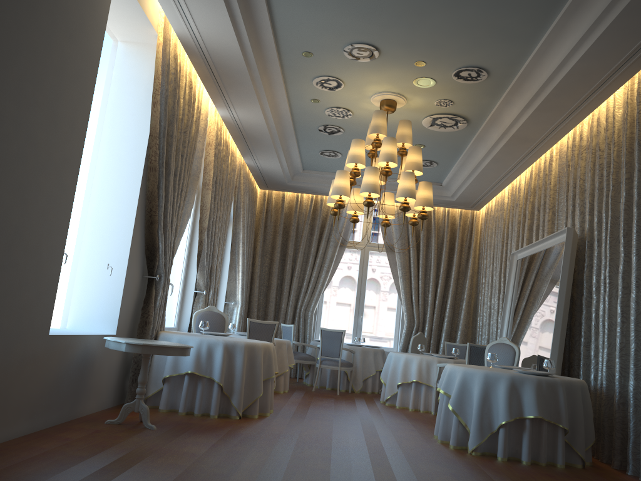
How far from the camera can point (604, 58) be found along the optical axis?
221 inches

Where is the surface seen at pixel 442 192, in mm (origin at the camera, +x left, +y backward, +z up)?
(-2563, -11688, 1008)

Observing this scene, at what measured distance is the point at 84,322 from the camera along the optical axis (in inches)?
231

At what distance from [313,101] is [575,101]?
349 cm

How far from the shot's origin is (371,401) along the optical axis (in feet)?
29.8

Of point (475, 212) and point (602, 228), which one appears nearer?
point (602, 228)

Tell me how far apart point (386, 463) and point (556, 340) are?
3011 mm

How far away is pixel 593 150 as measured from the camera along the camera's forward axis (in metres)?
7.01

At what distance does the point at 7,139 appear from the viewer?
3698 mm

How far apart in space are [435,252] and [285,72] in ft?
20.6

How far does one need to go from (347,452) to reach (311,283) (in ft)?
23.8

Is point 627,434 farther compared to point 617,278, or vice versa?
point 617,278

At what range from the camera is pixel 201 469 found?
3869 millimetres

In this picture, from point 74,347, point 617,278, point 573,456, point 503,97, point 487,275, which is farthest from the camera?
point 487,275

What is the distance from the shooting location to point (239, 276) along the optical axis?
10923 millimetres

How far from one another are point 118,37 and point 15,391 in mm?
4077

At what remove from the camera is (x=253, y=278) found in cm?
1222

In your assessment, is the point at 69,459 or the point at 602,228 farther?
the point at 602,228

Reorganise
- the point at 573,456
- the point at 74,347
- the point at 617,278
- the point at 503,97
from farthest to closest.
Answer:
the point at 503,97 > the point at 617,278 > the point at 573,456 > the point at 74,347

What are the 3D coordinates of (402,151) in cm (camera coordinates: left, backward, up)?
(-112, -757, 122)

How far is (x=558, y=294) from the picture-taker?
693 cm

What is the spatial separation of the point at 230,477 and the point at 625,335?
169 inches

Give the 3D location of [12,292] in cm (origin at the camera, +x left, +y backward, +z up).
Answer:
(218, -393, -37)
